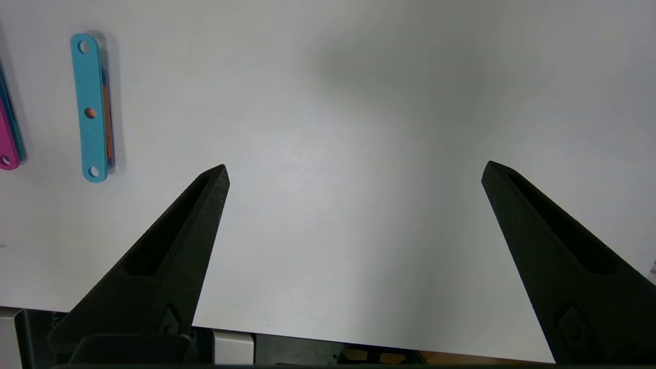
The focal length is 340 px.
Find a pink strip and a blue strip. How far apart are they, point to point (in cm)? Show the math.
Pink strip: at (10, 160), depth ~ 28.3 cm
Blue strip: at (87, 65), depth ~ 25.6 cm
Gap across the image ~ 11.2 cm
Depth gap = 28.3 - 25.6 = 2.7 cm
Total distance = sqrt(gap across the image**2 + depth gap**2) = sqrt(11.2**2 + 2.7**2) = 11.5 cm
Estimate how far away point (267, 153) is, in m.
0.286
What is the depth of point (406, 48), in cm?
25.9
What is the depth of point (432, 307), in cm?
32.7
